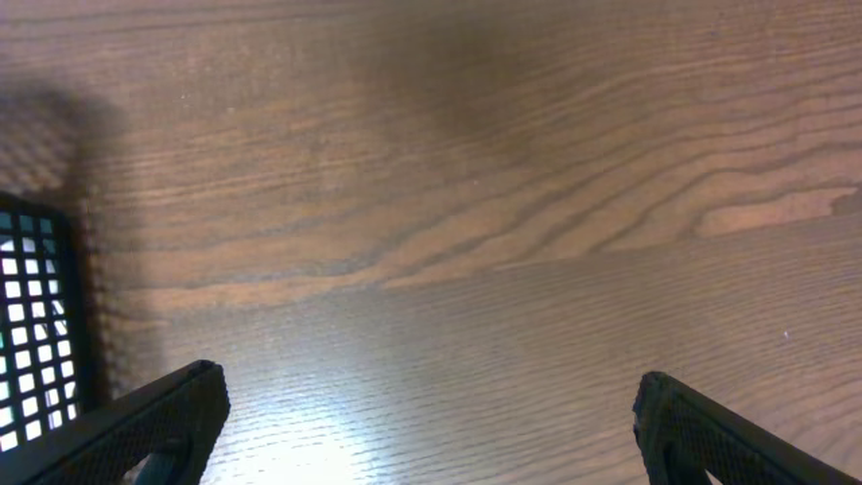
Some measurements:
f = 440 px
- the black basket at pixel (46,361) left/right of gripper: Left
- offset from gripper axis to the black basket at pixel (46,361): Left: 214 millimeters, down: 91 millimeters
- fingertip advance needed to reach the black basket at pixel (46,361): 119 millimeters
